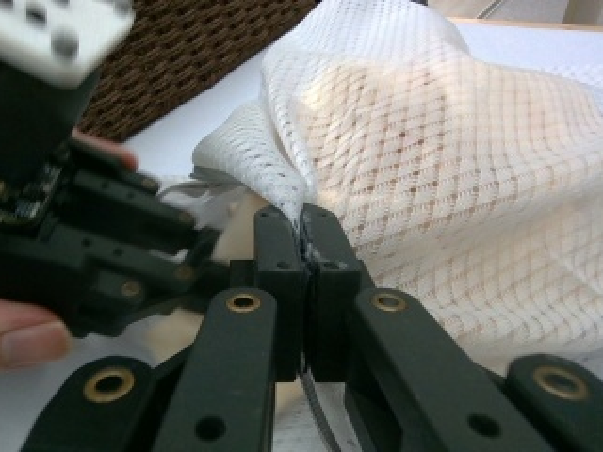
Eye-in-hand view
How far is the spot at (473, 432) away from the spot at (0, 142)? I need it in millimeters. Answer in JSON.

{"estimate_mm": 126}

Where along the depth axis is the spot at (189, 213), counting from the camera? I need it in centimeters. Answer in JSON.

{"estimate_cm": 16.8}

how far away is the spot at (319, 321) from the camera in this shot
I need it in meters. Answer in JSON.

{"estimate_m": 0.081}

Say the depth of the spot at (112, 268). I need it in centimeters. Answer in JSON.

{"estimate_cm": 12.8}

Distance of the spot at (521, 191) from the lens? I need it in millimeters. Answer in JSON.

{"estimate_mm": 139}

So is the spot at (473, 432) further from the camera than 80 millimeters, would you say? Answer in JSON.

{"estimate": false}

